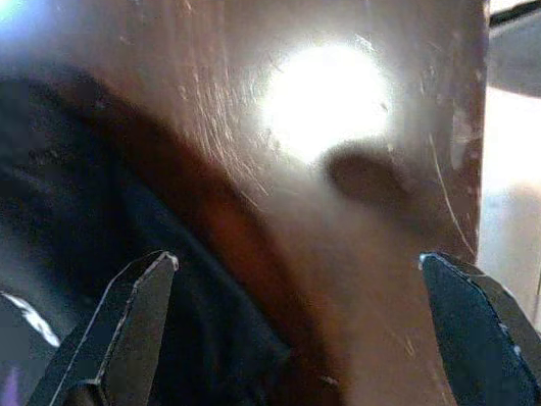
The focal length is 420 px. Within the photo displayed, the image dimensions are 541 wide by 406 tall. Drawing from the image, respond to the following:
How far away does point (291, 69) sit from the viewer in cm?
13.9

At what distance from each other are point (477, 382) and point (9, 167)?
146 millimetres

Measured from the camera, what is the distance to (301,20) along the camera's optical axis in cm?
13.4

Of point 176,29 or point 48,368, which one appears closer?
point 48,368

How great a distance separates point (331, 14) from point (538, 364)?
10.8 cm

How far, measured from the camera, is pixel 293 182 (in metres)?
0.149

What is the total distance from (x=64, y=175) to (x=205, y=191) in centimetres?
5.0

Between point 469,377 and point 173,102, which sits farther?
point 173,102

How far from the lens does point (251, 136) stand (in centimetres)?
15.0

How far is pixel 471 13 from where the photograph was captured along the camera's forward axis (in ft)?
0.383

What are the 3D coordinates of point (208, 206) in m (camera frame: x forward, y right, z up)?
(0.163, -0.024, -0.001)

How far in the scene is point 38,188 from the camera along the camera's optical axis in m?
0.136

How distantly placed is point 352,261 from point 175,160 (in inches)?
3.07

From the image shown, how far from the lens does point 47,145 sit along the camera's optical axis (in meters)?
0.145

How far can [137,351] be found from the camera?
7.9 centimetres

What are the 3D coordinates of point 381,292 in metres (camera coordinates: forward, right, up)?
(0.148, 0.039, -0.032)

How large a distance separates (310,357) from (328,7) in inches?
5.00

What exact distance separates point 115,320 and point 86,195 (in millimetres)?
83

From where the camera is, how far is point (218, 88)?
0.151m

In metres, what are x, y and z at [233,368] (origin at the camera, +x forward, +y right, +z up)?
(0.171, -0.016, -0.069)

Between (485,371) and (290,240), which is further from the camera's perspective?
(290,240)
